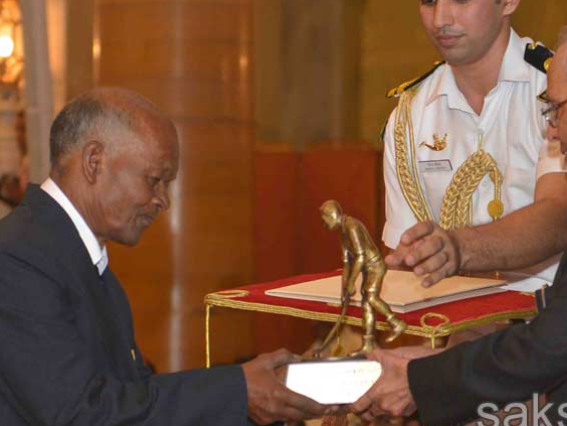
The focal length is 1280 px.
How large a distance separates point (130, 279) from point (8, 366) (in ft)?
19.8

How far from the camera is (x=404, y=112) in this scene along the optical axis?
14.2 ft

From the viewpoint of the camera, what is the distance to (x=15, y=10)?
12.2 meters

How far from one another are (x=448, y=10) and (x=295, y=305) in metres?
1.06

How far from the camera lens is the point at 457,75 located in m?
4.16

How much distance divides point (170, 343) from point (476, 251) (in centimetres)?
578

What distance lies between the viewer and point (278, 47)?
14.5 m

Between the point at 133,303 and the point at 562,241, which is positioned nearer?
the point at 562,241

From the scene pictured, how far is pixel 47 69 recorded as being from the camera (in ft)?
19.5

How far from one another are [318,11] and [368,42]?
0.79 metres

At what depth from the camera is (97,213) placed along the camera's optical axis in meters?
3.35

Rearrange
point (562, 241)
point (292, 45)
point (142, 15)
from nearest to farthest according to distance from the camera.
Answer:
point (562, 241)
point (142, 15)
point (292, 45)

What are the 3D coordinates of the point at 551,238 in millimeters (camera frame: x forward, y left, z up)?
(3671, -776, -73)

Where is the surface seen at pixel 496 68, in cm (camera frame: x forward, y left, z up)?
(406, -68, 46)

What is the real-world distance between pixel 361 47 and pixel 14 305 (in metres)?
13.1

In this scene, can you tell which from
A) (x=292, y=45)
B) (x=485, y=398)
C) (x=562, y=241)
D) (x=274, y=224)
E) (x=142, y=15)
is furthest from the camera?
(x=292, y=45)

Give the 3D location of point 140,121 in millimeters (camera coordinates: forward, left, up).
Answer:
(3323, 371, 237)

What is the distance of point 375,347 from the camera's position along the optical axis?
3457 mm

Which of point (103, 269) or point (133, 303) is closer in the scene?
point (103, 269)

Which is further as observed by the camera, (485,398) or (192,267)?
(192,267)

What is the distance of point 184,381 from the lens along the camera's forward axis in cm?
331

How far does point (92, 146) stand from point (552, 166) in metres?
1.42

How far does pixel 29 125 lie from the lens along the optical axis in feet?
19.6
